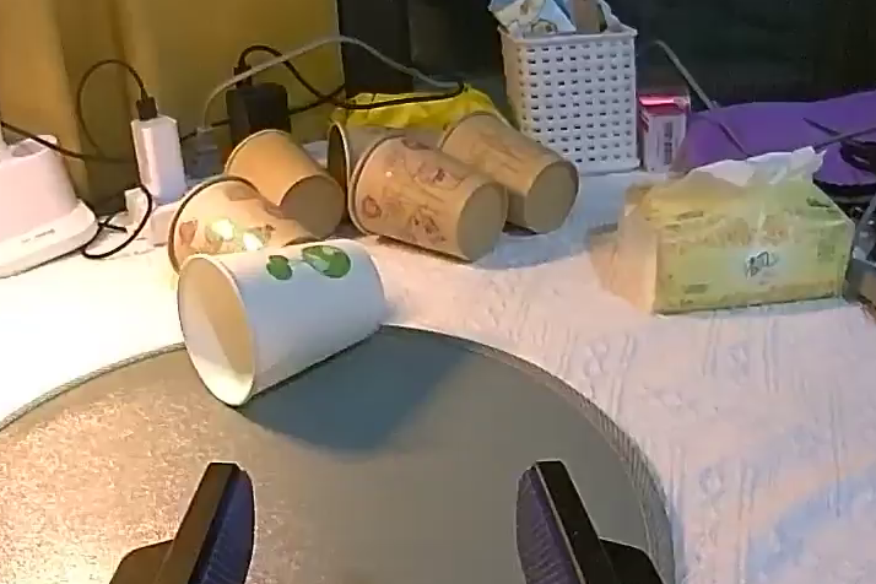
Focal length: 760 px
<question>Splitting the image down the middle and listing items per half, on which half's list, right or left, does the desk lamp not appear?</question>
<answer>right</answer>
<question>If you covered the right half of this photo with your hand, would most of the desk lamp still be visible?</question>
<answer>yes</answer>
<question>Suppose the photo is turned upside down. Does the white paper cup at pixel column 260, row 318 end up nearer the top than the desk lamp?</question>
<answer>yes</answer>
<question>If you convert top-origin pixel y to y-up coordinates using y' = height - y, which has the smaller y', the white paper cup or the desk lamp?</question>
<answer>the white paper cup</answer>
